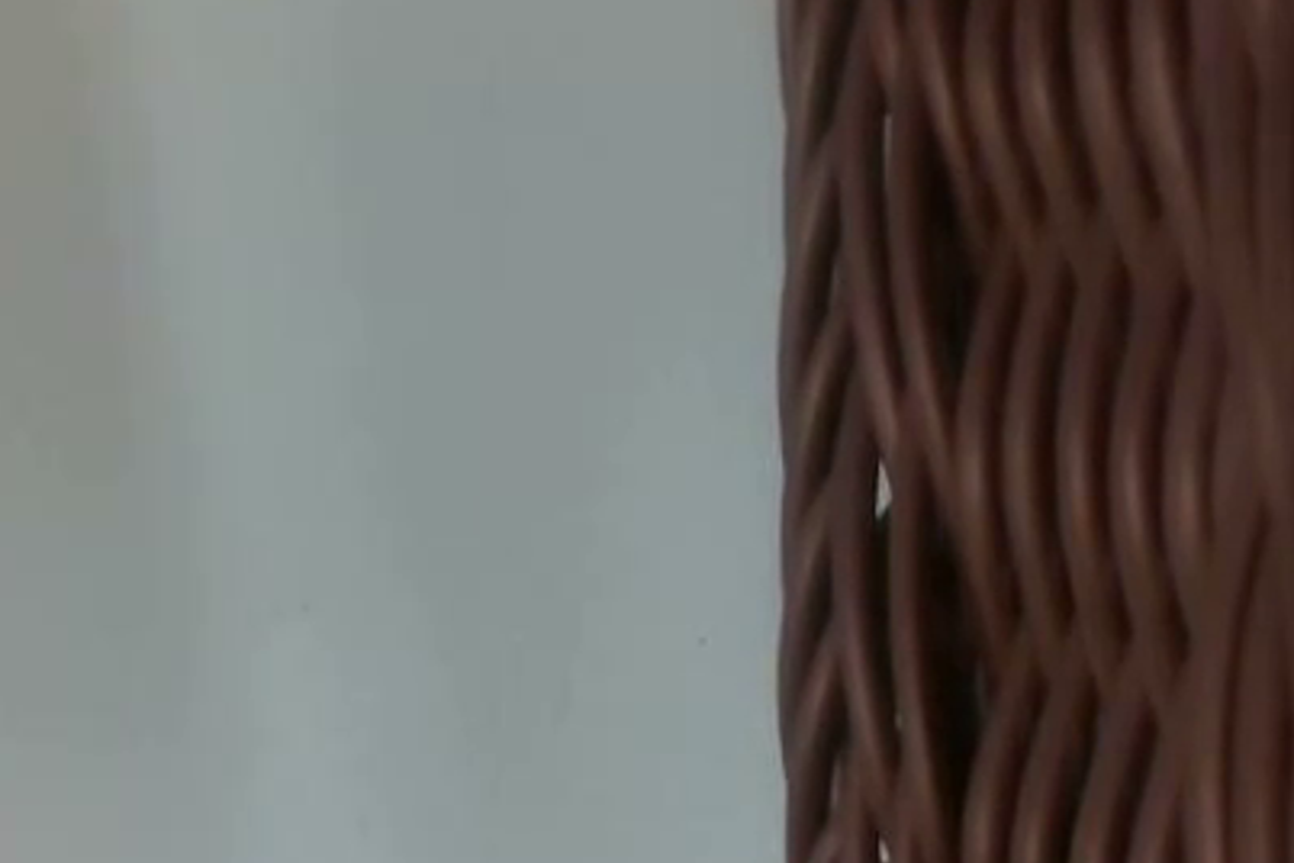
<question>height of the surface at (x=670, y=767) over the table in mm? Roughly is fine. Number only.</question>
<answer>0</answer>
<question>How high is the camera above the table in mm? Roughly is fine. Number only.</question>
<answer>421</answer>
